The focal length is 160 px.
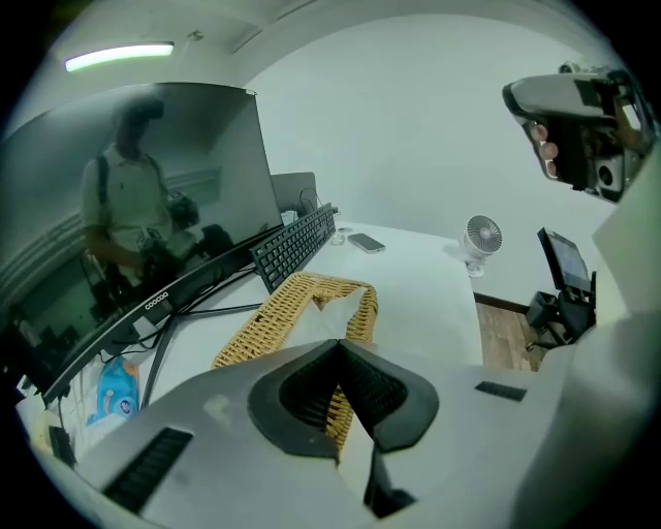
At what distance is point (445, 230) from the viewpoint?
56.5cm

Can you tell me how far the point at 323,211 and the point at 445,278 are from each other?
0.446 metres

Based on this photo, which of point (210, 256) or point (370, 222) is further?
point (370, 222)

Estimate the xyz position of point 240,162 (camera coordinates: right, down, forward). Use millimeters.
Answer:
(-184, -201, 251)

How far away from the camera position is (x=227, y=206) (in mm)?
250

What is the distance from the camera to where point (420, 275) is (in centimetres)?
37.3

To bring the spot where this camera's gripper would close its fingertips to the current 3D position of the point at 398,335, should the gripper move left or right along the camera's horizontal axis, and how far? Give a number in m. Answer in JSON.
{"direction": "right", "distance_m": 0.102}

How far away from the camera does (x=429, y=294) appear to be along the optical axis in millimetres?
310

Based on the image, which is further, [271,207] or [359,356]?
[271,207]

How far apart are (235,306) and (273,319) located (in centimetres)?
20.9

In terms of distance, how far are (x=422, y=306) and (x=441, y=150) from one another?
1.916 ft

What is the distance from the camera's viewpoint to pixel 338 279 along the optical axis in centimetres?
21.8

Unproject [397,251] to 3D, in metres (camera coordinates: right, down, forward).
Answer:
(0.211, -0.039, 0.487)

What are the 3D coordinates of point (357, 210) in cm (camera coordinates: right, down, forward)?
(12.4, -26.2, 73.9)

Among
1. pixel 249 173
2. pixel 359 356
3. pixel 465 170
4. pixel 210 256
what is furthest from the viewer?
pixel 465 170

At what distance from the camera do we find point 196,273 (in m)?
0.216

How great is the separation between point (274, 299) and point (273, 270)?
0.131 m

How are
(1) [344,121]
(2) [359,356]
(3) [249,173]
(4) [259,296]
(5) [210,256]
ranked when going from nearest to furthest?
1. (2) [359,356]
2. (5) [210,256]
3. (3) [249,173]
4. (4) [259,296]
5. (1) [344,121]

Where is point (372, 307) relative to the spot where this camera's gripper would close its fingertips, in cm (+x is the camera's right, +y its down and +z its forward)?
(3.8, -0.3, 6.3)

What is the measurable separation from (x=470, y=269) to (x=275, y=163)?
1141 mm

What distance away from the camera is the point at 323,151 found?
2.235 ft

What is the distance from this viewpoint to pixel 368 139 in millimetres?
559

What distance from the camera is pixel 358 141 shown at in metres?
0.581

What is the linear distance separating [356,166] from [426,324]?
2.241 ft

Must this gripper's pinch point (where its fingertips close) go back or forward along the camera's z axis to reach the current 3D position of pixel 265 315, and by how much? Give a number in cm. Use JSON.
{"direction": "forward", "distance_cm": 5.7}

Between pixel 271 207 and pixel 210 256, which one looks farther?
pixel 271 207

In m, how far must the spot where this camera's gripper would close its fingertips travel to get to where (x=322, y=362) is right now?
0.030
